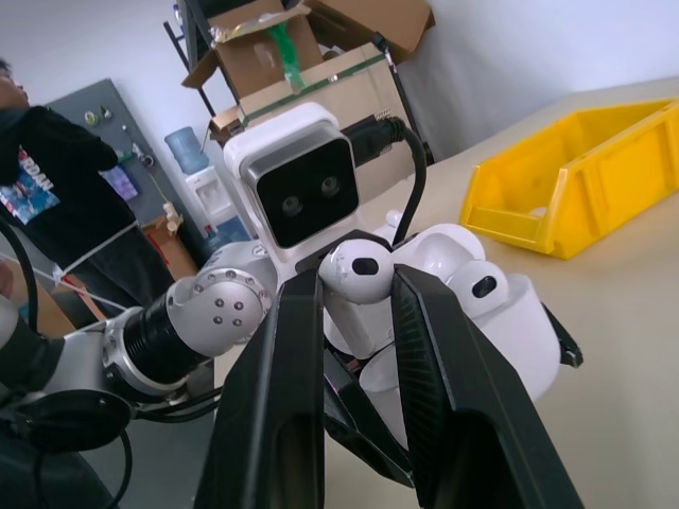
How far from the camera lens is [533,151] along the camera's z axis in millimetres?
447

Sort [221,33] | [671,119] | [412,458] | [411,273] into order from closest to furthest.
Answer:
[412,458] → [411,273] → [671,119] → [221,33]

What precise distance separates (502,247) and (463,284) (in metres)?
0.332

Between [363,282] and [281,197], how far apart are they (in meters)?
0.070

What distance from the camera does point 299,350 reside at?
0.066m

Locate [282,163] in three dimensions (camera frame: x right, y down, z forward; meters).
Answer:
(-0.018, -0.031, 0.148)

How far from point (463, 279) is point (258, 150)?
88mm

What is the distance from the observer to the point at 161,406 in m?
0.287

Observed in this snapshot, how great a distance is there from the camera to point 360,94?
1066mm

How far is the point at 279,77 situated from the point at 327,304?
40.83 inches

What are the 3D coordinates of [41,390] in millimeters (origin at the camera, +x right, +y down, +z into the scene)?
(-177, 85, 251)

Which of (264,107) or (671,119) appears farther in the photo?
(264,107)

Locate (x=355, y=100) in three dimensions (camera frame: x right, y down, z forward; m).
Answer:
(0.061, -0.389, 1.067)

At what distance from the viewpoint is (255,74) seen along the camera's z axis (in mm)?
1024

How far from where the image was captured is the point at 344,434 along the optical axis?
0.363 ft

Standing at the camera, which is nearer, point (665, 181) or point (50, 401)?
point (50, 401)

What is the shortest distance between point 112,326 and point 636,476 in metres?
0.301

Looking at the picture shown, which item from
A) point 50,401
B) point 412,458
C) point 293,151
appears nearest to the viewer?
point 412,458

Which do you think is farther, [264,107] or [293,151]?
[264,107]

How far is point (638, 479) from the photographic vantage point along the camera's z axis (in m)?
0.176

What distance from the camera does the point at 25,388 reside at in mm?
246

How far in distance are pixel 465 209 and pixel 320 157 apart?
0.312m

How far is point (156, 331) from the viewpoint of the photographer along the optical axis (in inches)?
10.21
